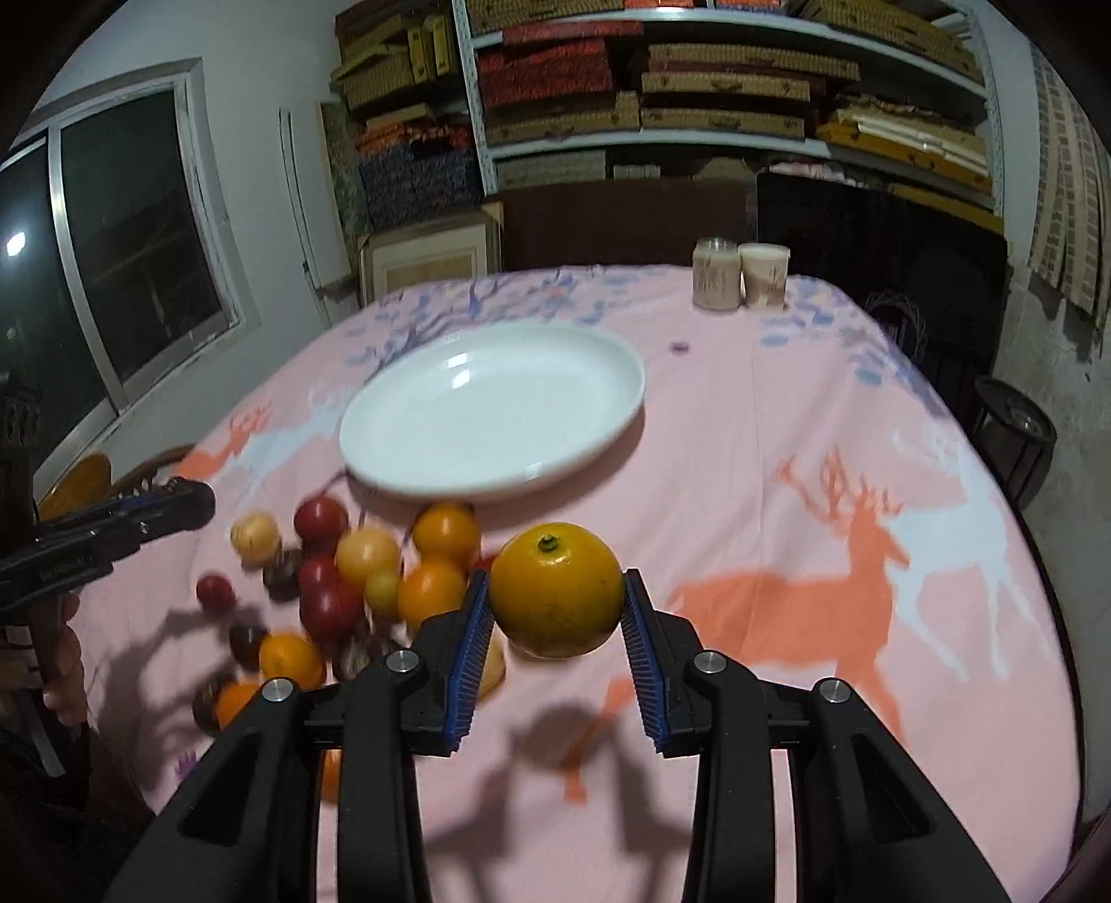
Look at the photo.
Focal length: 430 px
Moving the plate located at <487, 412> over to the large orange located at <291, 656> requires a horizontal shift in the frame to the left.
The horizontal direction the large orange located at <291, 656> must move in the image to reach the cup is right.
Judged by distance to the camera, the cup versus the large orange located at <291, 656> is farther.
To reach the fruit located at <557, 587>, the large orange located at <291, 656> would have to move horizontally in the image, toward the right.
the depth move for the cup to reach the fruit located at <557, 587>, relative to the camera, is closer
the depth move for the large orange located at <291, 656> to reach the plate located at <487, 412>, relative to the camera, is farther
Along the image's vertical axis, the large orange located at <291, 656> is displaced from the cup in this direction: down.
